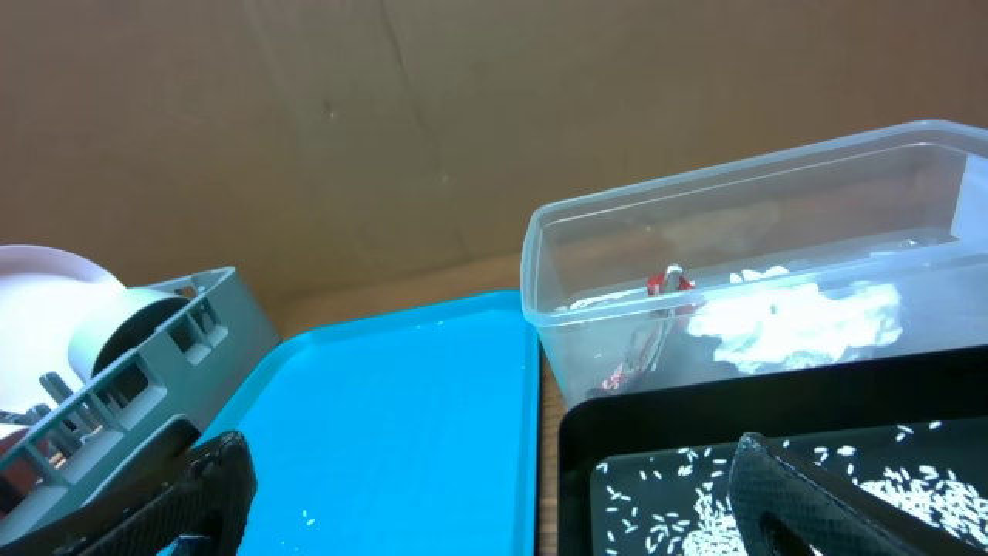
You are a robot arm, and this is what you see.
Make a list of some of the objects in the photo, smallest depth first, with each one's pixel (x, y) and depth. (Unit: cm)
- black tray: [947, 385]; 25.9 cm
- blue tray: [414, 431]; 38.4 cm
- clear plastic container: [874, 243]; 41.9 cm
- gray dish rack: [158, 396]; 43.8 cm
- white cup: [124, 318]; 43.9 cm
- white plate: [45, 292]; 53.7 cm

